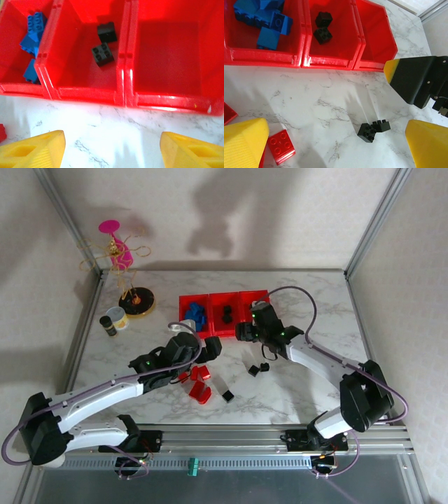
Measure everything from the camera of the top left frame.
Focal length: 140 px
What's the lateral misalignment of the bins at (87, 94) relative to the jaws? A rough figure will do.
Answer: 4 cm to the left to line up with the bins at (87, 94).
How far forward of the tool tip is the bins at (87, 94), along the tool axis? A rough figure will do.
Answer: 11 cm along the approach axis.
